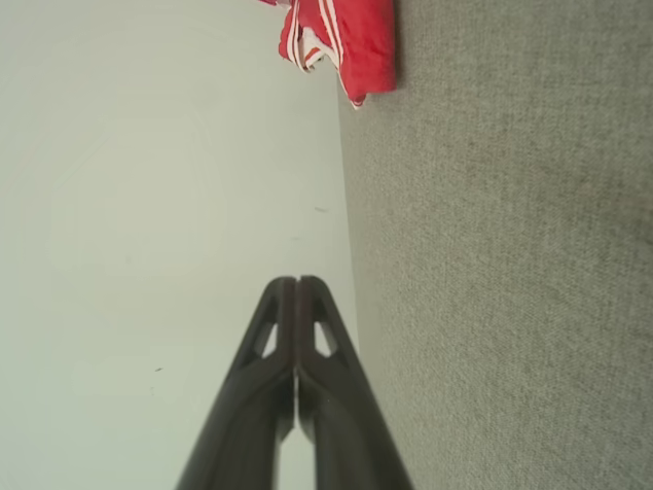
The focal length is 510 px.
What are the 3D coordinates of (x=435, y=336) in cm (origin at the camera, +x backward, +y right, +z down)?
(-22.3, 4.7, 4.0)

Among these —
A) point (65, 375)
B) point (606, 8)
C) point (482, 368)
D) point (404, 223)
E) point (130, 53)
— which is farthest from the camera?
point (65, 375)

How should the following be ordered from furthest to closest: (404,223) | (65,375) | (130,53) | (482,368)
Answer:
(65,375), (130,53), (404,223), (482,368)

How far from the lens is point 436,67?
18.0cm

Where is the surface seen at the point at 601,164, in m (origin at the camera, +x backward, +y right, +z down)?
(-0.113, 0.061, -0.018)

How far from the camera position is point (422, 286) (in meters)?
0.230

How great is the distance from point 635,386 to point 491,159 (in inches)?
2.88

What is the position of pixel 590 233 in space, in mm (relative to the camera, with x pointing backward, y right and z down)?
(-119, 62, -3)

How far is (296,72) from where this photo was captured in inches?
19.82

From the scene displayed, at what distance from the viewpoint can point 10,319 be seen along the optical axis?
55.3cm

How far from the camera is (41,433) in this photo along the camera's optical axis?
63.0 cm

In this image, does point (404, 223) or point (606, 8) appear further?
point (404, 223)

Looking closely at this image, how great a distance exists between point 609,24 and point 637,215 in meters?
0.040

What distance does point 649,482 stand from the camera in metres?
0.115

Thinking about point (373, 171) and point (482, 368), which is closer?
point (482, 368)

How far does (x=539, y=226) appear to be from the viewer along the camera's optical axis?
0.138 meters

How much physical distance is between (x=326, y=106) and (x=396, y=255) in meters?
0.310

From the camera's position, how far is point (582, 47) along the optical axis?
0.113 m

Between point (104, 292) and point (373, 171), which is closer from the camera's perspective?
point (373, 171)

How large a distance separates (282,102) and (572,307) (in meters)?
0.428

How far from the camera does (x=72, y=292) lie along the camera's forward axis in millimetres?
556

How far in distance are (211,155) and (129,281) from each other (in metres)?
0.174

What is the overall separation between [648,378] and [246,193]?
472mm
